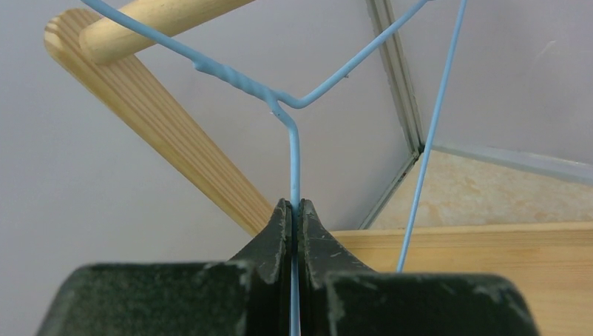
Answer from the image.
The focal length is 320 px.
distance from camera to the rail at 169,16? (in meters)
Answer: 0.191
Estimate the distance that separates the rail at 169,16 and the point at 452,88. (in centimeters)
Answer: 59.9
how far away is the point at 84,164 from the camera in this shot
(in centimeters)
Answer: 34.9
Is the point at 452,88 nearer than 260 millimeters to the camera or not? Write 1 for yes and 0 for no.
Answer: 0
